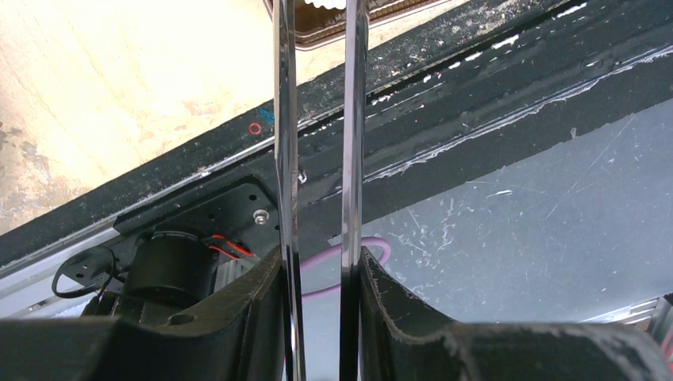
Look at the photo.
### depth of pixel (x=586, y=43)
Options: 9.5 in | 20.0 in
9.5 in

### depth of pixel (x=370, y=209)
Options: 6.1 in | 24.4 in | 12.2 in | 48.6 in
12.2 in

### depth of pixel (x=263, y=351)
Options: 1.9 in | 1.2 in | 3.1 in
3.1 in

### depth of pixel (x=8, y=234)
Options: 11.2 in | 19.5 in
11.2 in

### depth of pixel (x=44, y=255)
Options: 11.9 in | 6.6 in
11.9 in

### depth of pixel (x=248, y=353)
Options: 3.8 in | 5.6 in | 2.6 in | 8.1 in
2.6 in

